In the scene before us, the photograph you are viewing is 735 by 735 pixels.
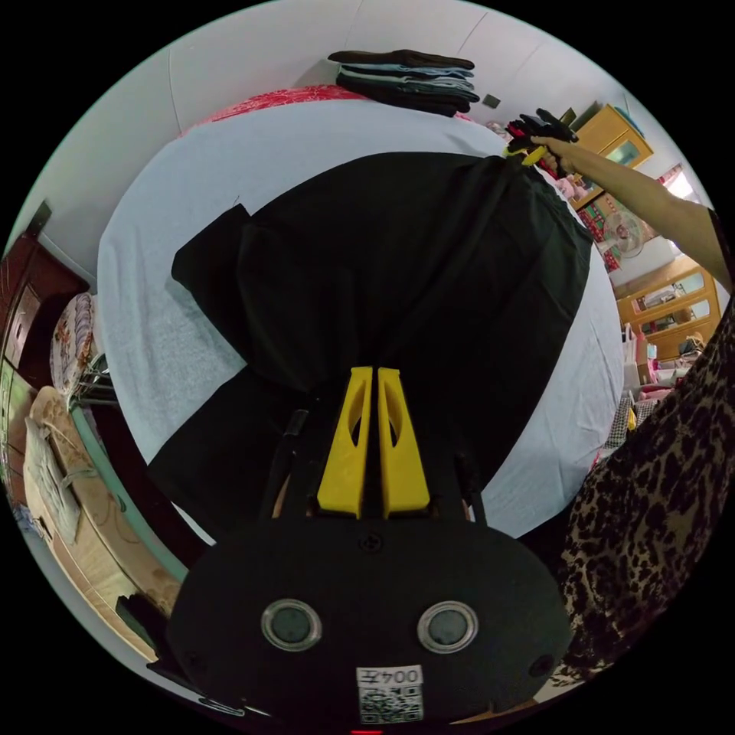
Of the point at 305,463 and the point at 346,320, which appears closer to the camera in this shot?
the point at 305,463

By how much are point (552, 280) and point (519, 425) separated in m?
0.242

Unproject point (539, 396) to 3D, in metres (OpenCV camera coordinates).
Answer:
(0.203, 0.026, 0.210)

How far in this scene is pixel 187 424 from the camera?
0.135 metres

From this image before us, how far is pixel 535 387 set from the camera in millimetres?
209

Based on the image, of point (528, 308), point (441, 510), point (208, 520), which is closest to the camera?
point (441, 510)

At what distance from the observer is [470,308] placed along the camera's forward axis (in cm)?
19.2

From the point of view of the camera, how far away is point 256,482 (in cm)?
14.2

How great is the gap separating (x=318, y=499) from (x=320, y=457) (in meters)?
0.016

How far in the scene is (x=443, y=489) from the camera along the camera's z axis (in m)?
0.063

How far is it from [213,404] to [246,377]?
0.036 metres

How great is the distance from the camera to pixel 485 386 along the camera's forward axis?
188 mm

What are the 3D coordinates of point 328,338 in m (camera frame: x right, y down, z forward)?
(-0.033, -0.029, 0.171)

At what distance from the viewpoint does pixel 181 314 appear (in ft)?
0.463

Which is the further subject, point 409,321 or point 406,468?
point 409,321

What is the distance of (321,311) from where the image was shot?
0.561 ft

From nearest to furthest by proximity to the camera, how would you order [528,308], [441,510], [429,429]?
[441,510], [429,429], [528,308]

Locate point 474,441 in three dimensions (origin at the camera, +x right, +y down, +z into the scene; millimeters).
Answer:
(96, 62, 180)

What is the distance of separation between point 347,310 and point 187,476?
200mm

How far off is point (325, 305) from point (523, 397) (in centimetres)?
22.4

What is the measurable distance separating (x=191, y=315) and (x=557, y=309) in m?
0.451

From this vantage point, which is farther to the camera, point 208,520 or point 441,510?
point 208,520

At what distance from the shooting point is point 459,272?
0.629 ft
